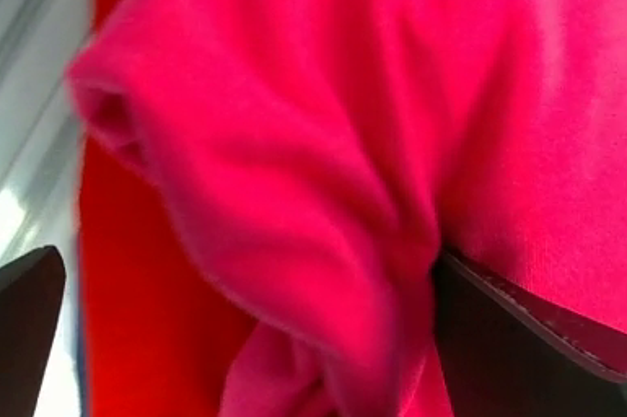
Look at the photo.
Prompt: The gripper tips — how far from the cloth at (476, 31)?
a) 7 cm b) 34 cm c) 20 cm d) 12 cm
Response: a)

